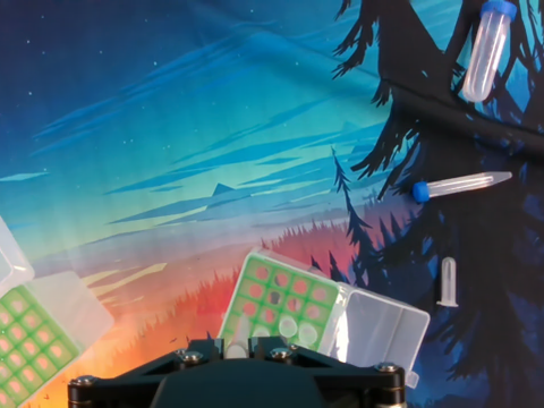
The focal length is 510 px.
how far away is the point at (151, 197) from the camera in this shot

580 millimetres

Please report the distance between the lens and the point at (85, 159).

578 millimetres

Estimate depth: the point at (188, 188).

581 millimetres

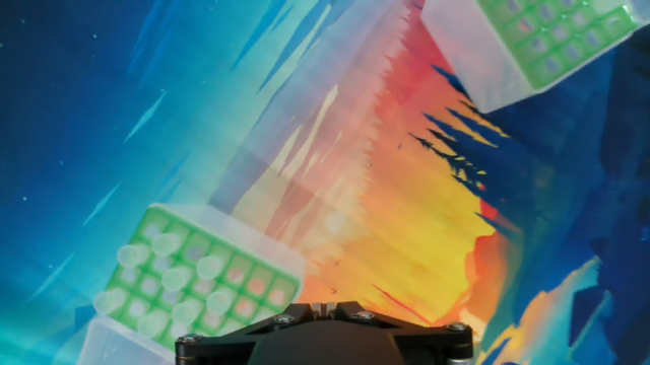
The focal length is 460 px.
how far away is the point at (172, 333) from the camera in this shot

330 millimetres

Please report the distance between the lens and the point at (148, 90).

466 millimetres

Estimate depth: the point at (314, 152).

464 millimetres

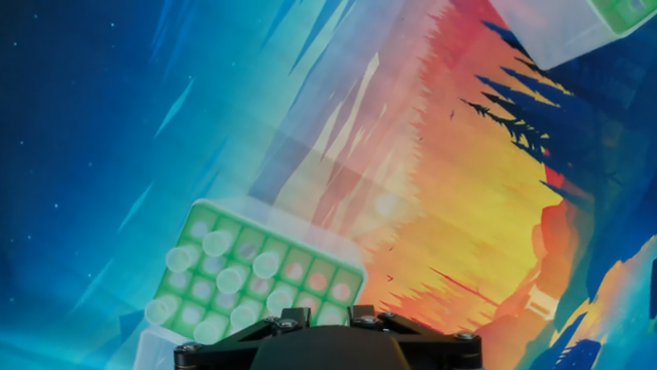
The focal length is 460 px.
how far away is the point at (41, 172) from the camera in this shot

445 millimetres

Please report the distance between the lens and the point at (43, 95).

441 millimetres

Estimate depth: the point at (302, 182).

435 millimetres

